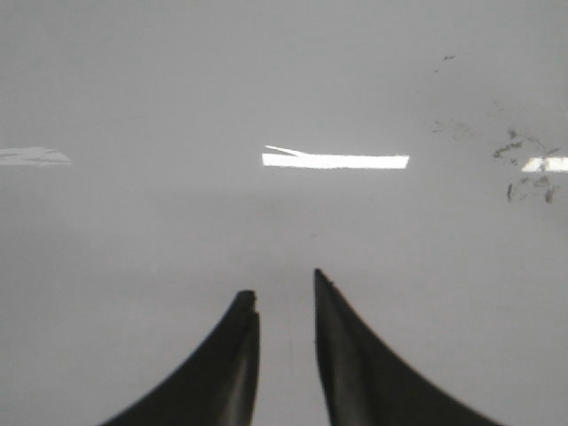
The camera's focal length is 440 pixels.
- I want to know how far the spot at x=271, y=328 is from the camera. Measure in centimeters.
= 36.8
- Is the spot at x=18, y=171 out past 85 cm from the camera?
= No.
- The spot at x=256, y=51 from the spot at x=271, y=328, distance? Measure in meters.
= 0.230
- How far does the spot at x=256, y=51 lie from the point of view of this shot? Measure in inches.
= 14.1
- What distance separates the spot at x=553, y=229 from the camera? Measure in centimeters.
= 35.9
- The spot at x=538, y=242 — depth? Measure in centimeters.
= 35.9
